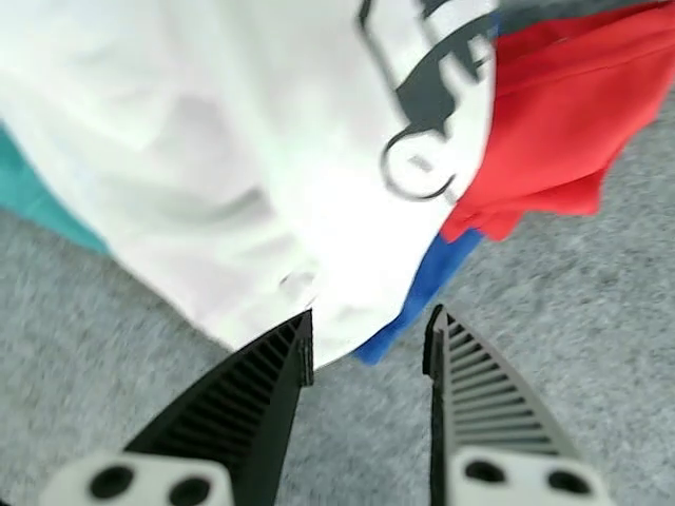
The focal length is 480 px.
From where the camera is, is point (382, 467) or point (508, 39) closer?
point (508, 39)

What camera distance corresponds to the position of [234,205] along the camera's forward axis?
0.185 meters

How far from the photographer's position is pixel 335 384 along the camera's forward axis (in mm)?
237

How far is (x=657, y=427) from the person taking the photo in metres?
0.248

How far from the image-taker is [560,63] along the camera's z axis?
0.589ft

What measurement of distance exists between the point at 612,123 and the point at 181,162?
0.526 feet

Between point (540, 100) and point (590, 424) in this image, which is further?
point (590, 424)

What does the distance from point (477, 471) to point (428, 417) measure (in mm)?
177

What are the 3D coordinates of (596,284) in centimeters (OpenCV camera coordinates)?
(12.6, 1.7, 22.6)

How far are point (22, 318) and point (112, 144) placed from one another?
111mm

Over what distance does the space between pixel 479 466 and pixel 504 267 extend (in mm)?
160

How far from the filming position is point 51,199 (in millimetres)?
202

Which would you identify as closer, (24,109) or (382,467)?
(24,109)

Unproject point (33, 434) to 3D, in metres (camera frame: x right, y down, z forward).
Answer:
(-0.152, 0.096, 0.248)

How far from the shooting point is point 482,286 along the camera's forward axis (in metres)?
0.223

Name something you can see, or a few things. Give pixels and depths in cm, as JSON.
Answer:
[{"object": "blue shirt", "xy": [411, 307], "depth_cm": 21.9}, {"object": "teal cloth", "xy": [32, 200], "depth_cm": 20.4}, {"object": "red shirt", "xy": [559, 116], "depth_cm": 17.7}]

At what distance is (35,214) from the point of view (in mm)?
205

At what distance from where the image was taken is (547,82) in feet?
0.582
